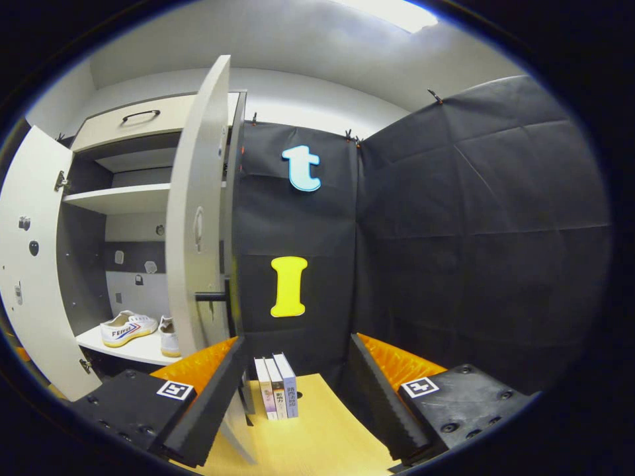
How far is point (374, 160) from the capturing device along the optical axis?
3.130 ft

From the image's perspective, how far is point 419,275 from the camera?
0.672m

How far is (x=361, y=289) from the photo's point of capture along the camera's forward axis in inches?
36.94

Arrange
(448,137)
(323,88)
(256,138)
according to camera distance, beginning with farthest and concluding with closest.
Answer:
1. (323,88)
2. (256,138)
3. (448,137)

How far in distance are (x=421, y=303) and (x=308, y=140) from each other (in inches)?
39.21

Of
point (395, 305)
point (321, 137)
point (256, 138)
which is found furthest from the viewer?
point (321, 137)

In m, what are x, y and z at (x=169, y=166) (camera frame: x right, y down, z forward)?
(-0.495, -0.287, 0.551)

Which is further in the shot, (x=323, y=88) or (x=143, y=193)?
(x=323, y=88)

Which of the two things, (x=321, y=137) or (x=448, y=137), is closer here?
(x=448, y=137)

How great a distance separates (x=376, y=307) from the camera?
0.836m

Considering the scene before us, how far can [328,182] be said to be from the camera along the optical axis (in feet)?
3.269

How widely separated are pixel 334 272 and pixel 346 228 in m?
0.243

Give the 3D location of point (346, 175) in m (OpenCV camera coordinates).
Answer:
(0.159, -0.369, 1.054)

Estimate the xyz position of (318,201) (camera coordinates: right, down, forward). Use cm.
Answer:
(0.6, -19.0, 95.4)

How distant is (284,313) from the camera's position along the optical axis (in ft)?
2.682

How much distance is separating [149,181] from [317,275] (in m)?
0.803

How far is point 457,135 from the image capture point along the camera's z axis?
53.7 cm

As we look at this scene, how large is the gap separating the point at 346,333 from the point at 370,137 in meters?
1.159

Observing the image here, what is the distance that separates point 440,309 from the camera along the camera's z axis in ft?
1.870

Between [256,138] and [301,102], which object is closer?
[256,138]

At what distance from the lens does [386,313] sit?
0.781 meters

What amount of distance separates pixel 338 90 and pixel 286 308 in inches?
67.31

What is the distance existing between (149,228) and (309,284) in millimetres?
676
